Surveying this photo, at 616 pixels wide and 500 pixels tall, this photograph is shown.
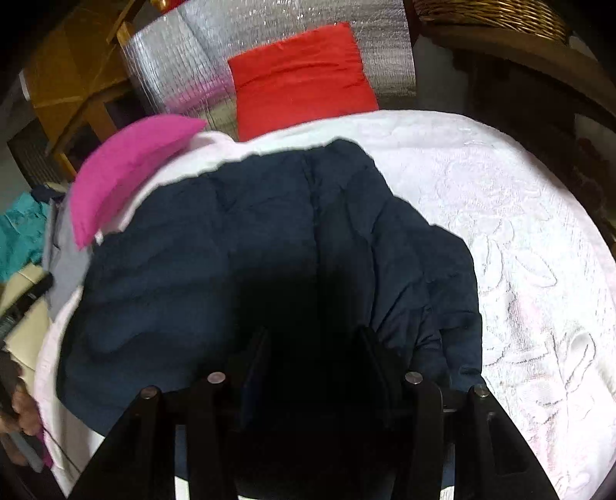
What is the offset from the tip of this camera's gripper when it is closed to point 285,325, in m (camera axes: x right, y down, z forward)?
(-0.016, -0.005, -0.001)

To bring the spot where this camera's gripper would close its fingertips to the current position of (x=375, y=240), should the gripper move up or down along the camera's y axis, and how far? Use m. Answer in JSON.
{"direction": "up", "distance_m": 0.055}

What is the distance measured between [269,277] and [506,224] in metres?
0.237

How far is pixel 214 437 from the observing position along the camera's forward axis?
4.6cm

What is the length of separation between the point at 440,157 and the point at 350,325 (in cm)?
28.8

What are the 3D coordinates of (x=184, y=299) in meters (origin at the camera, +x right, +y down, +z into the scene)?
(-0.087, 0.020, 0.144)

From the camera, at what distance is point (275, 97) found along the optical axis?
0.483m

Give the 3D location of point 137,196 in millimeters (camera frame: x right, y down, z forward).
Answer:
(-394, -165, 407)

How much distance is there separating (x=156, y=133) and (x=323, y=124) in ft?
1.142

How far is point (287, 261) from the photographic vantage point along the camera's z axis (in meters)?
0.154

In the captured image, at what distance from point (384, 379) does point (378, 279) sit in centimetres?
6.2

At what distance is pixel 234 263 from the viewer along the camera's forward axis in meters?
0.160

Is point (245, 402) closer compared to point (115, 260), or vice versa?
point (245, 402)

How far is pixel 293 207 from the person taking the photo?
0.183 m

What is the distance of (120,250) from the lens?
190mm

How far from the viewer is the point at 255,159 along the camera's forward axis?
22.1 cm

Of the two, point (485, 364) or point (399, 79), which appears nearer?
point (485, 364)

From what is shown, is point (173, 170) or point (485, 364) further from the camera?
point (173, 170)

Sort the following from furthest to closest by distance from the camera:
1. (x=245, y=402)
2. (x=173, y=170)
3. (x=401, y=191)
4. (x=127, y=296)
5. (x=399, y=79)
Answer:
(x=399, y=79) → (x=173, y=170) → (x=401, y=191) → (x=127, y=296) → (x=245, y=402)

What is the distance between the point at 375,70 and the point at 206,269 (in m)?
0.763

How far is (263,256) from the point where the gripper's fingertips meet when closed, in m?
0.064

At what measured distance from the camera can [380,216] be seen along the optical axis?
15.9 centimetres

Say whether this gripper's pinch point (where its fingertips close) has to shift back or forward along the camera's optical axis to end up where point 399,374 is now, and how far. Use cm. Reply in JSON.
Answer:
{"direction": "back", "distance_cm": 5.4}

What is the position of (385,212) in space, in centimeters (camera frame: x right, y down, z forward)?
(5.2, -4.1, 16.1)

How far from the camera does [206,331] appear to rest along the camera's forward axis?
13.1 centimetres

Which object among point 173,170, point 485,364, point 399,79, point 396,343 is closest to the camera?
point 396,343

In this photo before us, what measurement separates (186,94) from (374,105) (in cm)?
64.7
